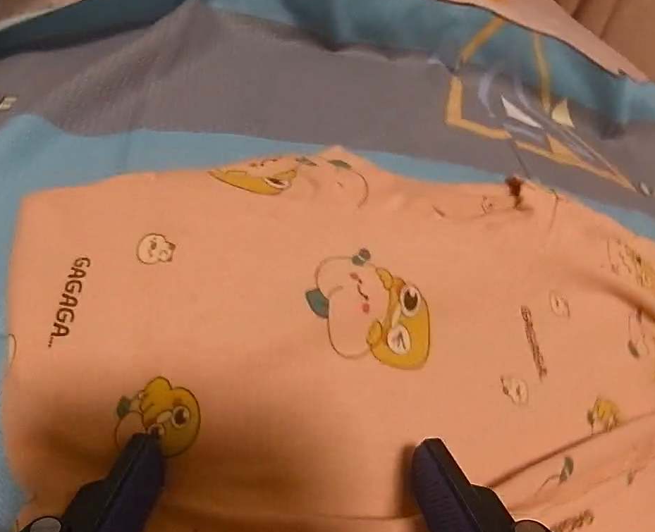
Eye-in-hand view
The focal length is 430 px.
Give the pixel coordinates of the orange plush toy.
I don't see the orange plush toy anywhere in the frame.
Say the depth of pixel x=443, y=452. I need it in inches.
4.0 inches
